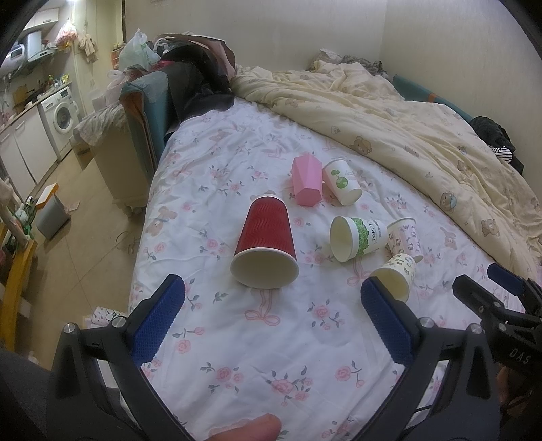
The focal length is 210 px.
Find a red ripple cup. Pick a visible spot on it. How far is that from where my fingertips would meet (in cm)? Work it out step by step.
Where the fingertips would meet: at (271, 272), depth ≈ 13.1 cm
Red ripple cup: at (264, 244), depth ≈ 23.4 cm
Forward = object depth - fingertip depth = 23.4 - 13.1 = 10.3 cm
Right of the fingertips ≈ -0.8 cm
Down from the fingertips ≈ -0.5 cm
Total distance = sqrt(forward^2 + right^2 + down^2) = sqrt(10.3^2 + (-0.8)^2 + (-0.5)^2) = 10.3 cm
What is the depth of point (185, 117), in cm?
60.7
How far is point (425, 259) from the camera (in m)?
0.322
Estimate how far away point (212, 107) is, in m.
0.703
